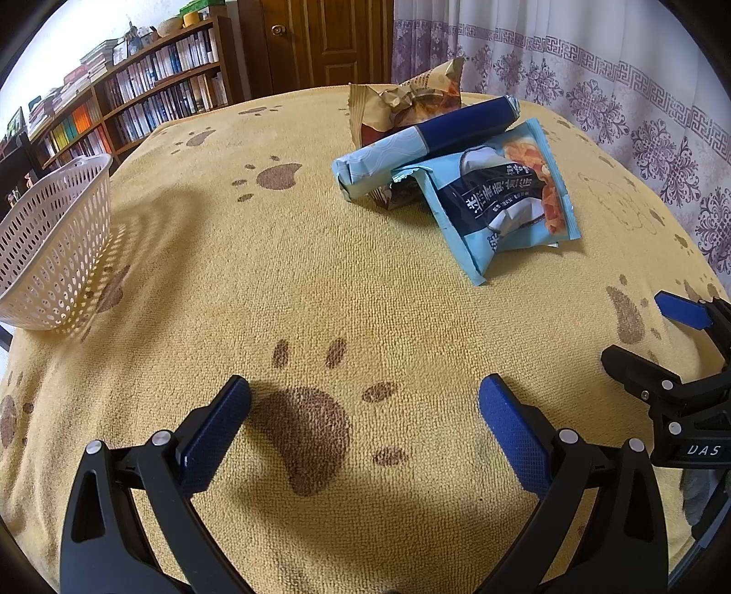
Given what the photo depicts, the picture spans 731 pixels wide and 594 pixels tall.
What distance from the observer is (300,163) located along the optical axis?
0.22 m

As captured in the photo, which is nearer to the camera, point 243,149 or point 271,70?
point 243,149

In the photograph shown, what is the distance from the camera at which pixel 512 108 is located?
0.11 meters

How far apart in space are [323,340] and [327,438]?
1.73 inches

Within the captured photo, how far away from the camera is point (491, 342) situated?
0.12 metres

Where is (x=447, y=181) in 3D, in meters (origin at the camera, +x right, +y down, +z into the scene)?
(0.040, -0.056, 0.122)

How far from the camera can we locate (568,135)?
0.32 metres

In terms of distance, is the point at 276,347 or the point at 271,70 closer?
the point at 276,347

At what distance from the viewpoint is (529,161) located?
125 millimetres

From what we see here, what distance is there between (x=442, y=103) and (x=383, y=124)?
41mm

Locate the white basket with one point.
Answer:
[55,247]

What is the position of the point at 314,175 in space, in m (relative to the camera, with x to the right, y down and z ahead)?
(-0.038, -0.098, 0.206)

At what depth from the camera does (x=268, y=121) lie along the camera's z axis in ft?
0.94

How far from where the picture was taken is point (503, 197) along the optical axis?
124 millimetres

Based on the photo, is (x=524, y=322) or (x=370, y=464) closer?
(x=370, y=464)

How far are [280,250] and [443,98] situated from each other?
0.443ft

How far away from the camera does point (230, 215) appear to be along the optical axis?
0.588ft

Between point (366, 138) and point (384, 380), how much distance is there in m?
0.12
